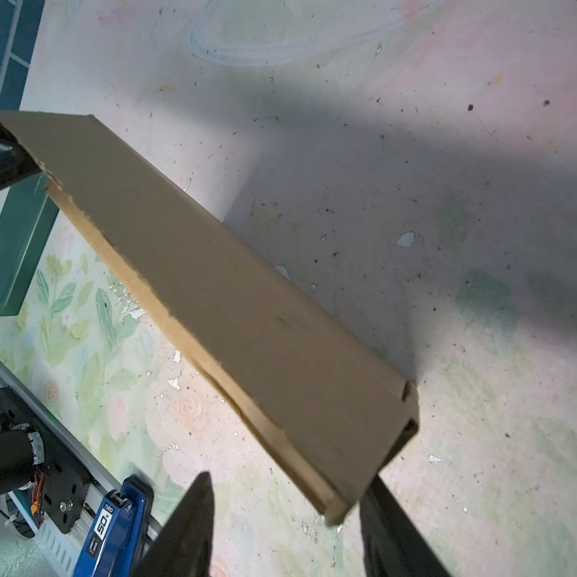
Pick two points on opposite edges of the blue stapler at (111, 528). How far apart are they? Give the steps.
Physical size ≈ 5.1 cm
Edges: (93, 521), (143, 541)
Apparent size = √((143 − 93)² + (541 − 521)²) = 54 px
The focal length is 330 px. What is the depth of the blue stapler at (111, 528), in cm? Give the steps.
Depth = focal length × physical size ÷ apparent size = 330 × 5.1 ÷ 54 = 31.2 cm
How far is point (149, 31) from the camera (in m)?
0.358
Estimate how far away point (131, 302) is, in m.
0.346
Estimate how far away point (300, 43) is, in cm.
27.4
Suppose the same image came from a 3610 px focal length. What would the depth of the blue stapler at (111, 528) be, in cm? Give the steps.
Depth = focal length × physical size ÷ apparent size = 3610 × 5.1 ÷ 54 = 340.9 cm
